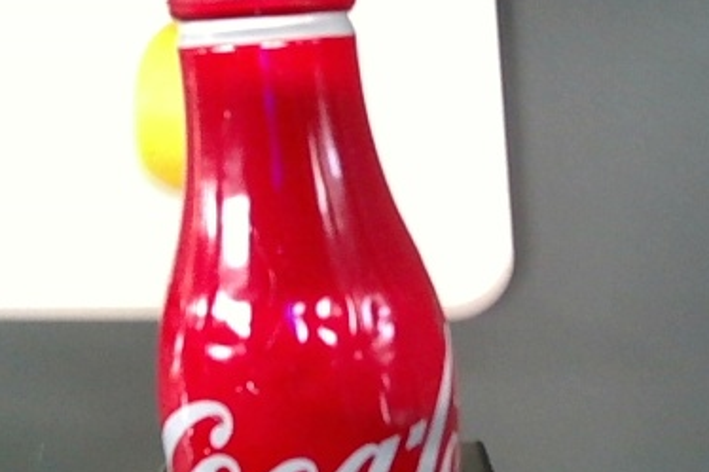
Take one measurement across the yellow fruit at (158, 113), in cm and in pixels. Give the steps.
Physical size ~ 6.8 cm
Edge pixels: (155, 37), (162, 185)
Size in the image = sqrt((162 - 155)**2 + (185 - 37)**2) = 148 px
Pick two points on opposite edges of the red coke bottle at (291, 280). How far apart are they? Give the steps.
Physical size ~ 3.7 cm
Edge pixels: (169, 287), (426, 273)
Size in the image = sqrt((426 - 169)**2 + (287 - 273)**2) = 257 px
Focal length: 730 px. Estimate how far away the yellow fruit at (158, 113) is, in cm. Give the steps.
Distance = focal length * physical size / size in the image = 730 * 6.8 / 148 = 33.5 cm
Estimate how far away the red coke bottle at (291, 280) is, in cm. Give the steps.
Distance = focal length * physical size / size in the image = 730 * 3.7 / 257 = 10.5 cm
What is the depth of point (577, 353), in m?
0.367
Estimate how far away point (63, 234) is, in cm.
42.4
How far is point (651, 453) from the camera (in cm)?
37.0
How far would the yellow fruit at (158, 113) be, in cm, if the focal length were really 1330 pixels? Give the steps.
Distance = focal length * physical size / size in the image = 1330 * 6.8 / 148 = 61.1 cm
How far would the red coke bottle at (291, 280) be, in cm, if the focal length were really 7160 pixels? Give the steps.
Distance = focal length * physical size / size in the image = 7160 * 3.7 / 257 = 103.1 cm
